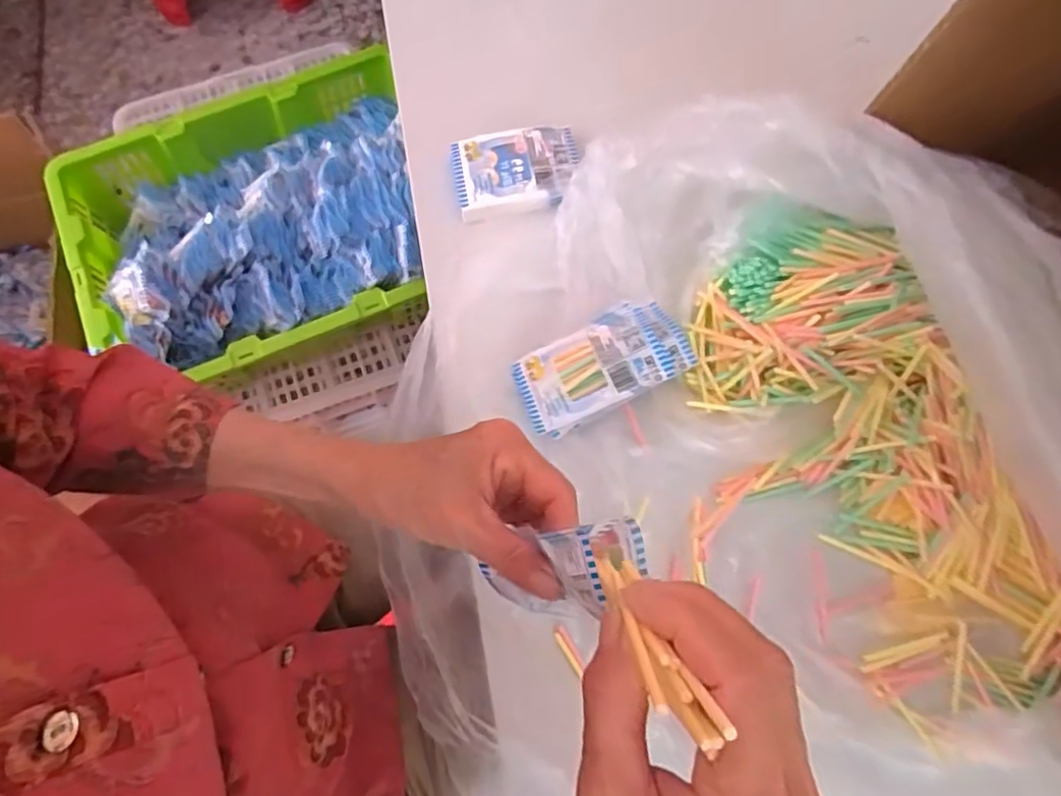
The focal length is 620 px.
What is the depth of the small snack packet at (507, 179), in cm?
52.4
